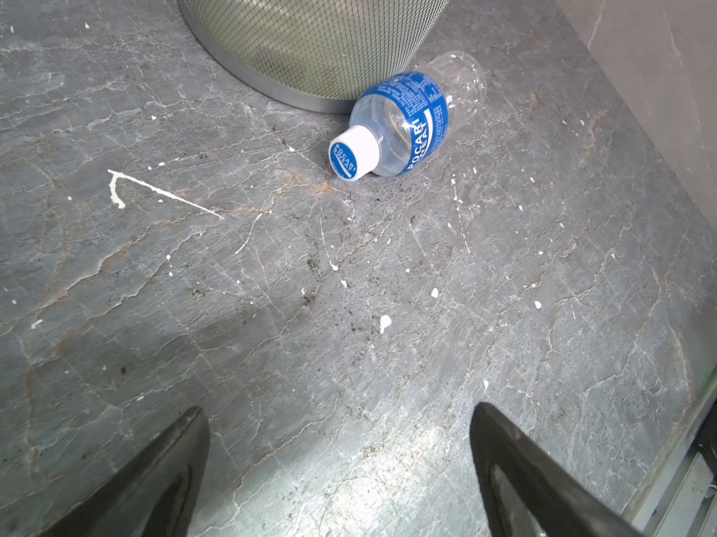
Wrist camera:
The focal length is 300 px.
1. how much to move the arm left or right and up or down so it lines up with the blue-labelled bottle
0.048 metres to the right, 0.078 metres up
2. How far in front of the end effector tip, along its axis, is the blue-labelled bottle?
Approx. 0.159 metres
